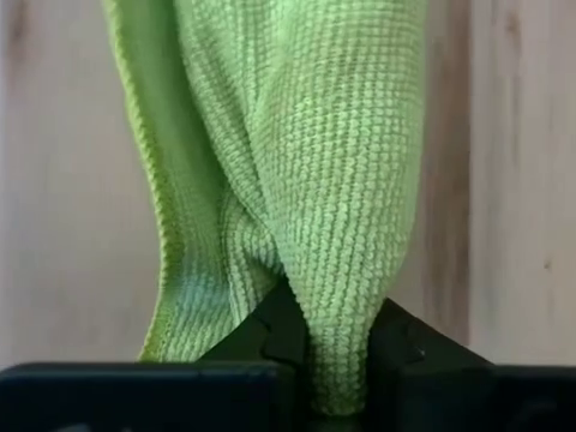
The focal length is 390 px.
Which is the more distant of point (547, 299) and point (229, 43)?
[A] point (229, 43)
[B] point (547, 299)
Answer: B
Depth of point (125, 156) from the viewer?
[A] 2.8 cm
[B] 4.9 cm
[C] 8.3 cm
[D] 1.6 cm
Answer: C
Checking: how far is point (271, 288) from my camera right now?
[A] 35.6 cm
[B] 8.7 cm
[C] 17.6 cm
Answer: B
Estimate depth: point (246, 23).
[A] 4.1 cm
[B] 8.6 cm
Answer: B
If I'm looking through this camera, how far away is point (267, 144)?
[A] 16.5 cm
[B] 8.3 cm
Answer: B
